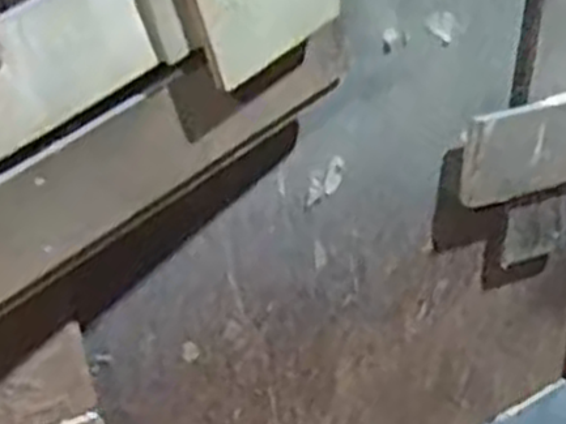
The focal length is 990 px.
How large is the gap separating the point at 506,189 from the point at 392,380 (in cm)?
26.4

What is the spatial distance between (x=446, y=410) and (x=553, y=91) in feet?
1.43

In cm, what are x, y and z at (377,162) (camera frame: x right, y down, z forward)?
(9.3, -4.9, 97.1)

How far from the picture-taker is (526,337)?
4.077 ft

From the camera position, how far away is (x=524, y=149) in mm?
1039

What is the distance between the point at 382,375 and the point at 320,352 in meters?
0.10

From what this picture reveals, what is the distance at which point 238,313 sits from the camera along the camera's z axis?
98.6 centimetres

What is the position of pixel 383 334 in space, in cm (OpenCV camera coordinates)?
(11.2, 13.7, 110.5)

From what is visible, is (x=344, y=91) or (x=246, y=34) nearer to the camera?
(x=246, y=34)

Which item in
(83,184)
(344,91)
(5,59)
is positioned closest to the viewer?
(5,59)

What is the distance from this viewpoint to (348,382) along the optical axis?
3.636 feet

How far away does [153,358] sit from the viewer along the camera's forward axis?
963mm

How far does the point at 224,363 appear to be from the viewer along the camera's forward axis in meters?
1.01

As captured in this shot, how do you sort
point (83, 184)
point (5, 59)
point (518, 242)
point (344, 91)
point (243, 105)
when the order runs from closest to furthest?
point (5, 59)
point (83, 184)
point (243, 105)
point (344, 91)
point (518, 242)

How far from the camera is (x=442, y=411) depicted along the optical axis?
1.24 m

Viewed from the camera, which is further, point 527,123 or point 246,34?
point 527,123

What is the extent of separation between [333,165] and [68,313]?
277mm

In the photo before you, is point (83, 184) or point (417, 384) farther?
point (417, 384)

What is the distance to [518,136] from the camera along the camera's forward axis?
1022mm

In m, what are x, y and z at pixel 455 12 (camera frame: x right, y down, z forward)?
(0.167, -0.194, 0.946)

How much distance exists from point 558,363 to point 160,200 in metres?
0.73

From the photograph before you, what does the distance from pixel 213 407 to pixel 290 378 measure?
9.0 cm

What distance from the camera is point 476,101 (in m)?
1.00
